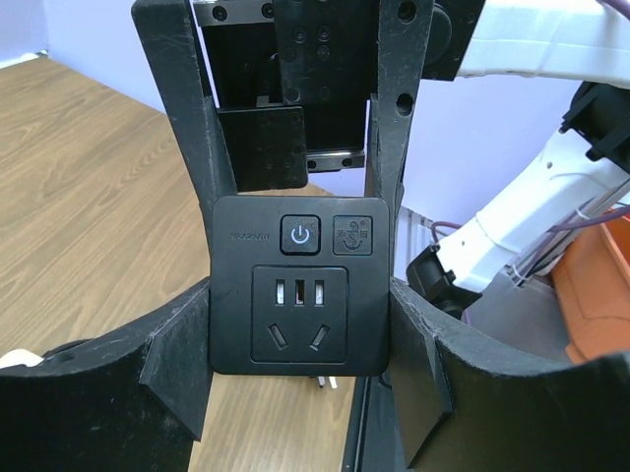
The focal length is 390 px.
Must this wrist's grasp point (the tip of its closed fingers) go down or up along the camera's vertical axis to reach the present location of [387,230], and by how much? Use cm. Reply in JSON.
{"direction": "up", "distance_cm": 2.0}

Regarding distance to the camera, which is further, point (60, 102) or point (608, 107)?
point (60, 102)

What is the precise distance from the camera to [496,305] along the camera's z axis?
0.698 m

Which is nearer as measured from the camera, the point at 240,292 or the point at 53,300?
the point at 240,292

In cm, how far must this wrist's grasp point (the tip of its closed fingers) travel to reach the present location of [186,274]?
38.1

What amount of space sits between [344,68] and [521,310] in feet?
2.270

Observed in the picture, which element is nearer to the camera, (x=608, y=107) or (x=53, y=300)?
(x=608, y=107)

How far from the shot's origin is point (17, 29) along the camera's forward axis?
662 millimetres

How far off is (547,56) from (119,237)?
1.605 ft

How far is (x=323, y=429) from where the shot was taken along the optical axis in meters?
0.421

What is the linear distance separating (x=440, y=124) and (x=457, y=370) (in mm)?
675

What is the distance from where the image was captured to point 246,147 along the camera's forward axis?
187 mm

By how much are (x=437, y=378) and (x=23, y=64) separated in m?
0.869

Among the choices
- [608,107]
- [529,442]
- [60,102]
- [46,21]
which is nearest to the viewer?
[529,442]

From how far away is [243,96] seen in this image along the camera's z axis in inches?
7.21

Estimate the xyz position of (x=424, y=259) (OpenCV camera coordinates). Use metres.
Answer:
(0.135, 0.022, 0.486)

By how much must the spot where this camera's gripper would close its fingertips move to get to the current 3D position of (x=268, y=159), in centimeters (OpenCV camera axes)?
(-1.9, -5.8, 4.5)

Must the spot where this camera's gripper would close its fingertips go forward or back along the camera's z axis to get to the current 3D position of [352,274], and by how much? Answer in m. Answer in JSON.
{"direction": "back", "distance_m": 0.025}

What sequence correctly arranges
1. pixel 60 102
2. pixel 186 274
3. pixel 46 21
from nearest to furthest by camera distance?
pixel 186 274
pixel 60 102
pixel 46 21

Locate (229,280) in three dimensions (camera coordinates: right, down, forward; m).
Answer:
(-0.028, 0.013, 0.124)

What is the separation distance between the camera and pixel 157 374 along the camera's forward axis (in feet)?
0.291

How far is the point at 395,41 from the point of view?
148 mm

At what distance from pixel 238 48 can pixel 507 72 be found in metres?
0.198

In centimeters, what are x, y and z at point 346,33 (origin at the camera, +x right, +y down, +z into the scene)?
(1.2, -8.5, 15.6)

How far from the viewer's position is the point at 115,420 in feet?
0.232

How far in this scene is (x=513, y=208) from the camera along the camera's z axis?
399mm

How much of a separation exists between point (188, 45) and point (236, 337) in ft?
0.359
